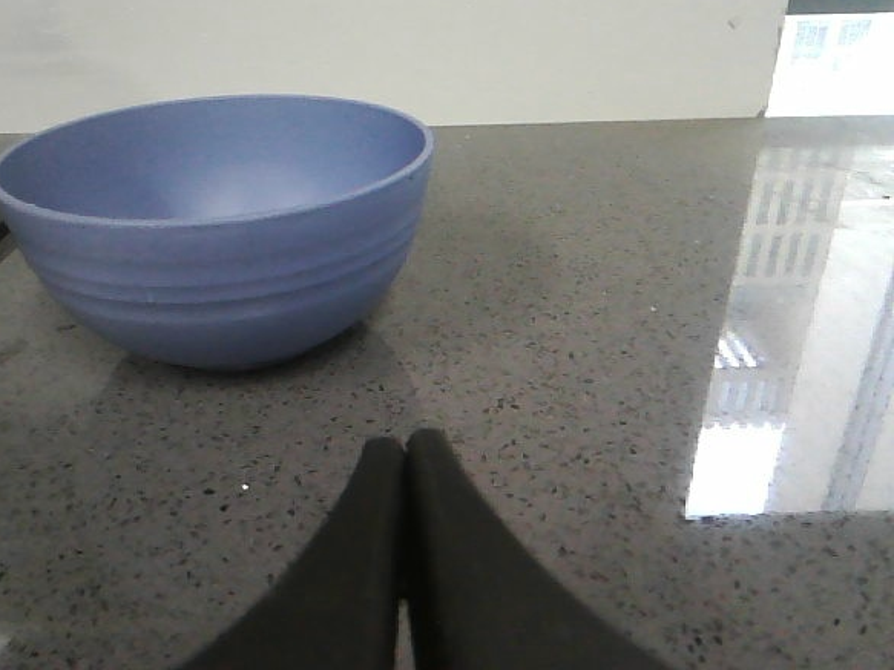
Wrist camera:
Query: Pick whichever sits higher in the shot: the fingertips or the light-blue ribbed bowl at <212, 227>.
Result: The light-blue ribbed bowl at <212, 227>
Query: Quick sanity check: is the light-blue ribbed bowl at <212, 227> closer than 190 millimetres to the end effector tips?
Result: Yes
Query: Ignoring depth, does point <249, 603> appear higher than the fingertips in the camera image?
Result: No
